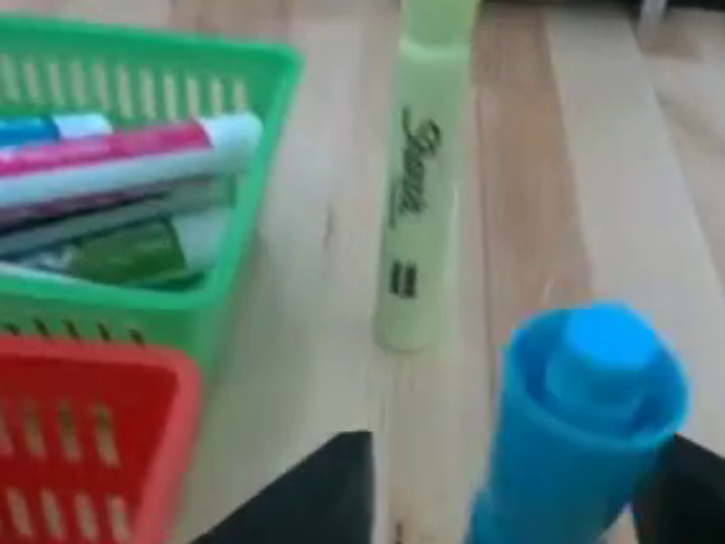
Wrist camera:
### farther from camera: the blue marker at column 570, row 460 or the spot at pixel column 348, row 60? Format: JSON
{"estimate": "spot at pixel column 348, row 60"}

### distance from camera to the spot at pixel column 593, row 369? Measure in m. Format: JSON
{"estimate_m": 0.074}

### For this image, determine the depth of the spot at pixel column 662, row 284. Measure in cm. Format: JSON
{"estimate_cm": 26.5}

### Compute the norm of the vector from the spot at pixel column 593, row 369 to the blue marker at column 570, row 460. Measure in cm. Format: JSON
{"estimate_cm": 0.9}

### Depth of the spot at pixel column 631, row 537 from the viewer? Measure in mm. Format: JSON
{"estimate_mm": 194}

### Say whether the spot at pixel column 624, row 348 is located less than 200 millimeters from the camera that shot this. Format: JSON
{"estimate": true}

